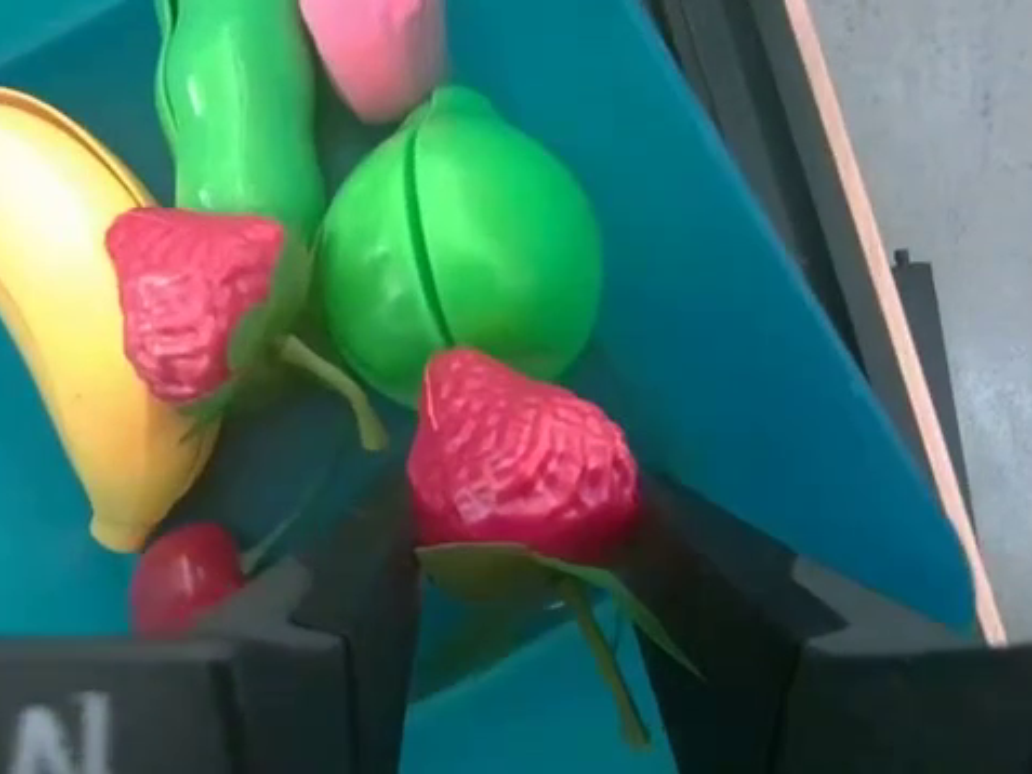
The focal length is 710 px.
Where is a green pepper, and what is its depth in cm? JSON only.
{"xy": [461, 241], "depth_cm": 9.7}
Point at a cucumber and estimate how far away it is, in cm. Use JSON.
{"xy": [241, 109], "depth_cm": 11.8}
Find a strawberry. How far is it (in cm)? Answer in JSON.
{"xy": [191, 292], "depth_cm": 9.9}
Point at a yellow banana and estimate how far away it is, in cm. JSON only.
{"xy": [9, 284], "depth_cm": 11.3}
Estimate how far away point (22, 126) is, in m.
0.119
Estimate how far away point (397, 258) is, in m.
0.099
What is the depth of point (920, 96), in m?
1.014
